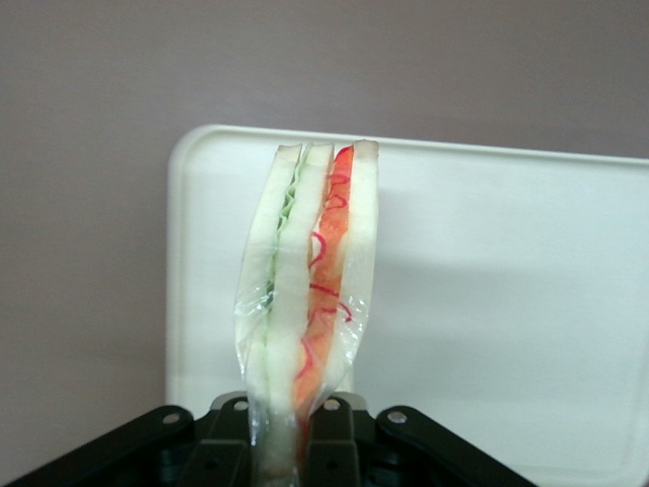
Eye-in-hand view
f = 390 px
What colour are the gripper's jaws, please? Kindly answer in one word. Black
The tray @ (507, 305) is how far from the camera in m? Roughly 0.300 m from the viewpoint.
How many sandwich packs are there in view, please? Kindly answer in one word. One
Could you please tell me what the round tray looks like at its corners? The tray is actually rectangular, and its corners are rounded.
